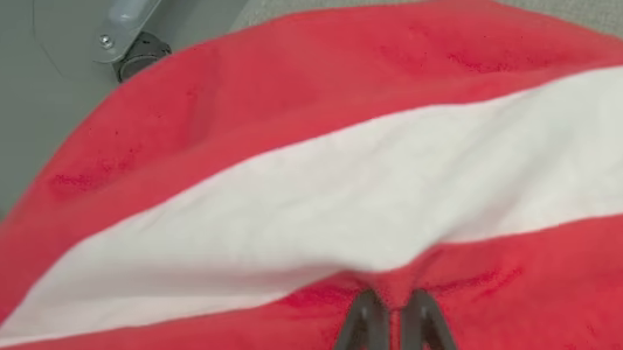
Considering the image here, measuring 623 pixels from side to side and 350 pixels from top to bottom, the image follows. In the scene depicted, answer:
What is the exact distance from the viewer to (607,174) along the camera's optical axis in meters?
0.118

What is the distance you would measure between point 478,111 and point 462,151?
0.042 feet

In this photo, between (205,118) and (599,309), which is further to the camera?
(205,118)

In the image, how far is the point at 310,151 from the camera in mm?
136

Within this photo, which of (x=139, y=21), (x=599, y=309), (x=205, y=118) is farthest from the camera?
(x=139, y=21)

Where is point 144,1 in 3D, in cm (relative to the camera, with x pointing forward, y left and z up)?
(64.3, 16.9, 17.7)

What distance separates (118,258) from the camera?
13.1 centimetres

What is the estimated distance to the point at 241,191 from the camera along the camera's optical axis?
0.133m

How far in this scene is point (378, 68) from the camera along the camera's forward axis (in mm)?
170

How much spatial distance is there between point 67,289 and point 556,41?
147 mm

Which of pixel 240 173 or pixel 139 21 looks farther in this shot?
pixel 139 21

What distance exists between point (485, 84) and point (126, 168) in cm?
9.9

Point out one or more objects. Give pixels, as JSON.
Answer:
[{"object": "white band", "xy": [480, 170]}]

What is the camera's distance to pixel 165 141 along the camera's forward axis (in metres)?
0.171

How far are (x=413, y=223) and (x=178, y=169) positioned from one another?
0.191 ft

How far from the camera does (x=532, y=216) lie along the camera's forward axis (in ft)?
0.389

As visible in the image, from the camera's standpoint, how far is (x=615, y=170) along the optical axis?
0.118 meters

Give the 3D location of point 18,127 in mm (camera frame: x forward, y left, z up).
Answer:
(684, 314, 49)
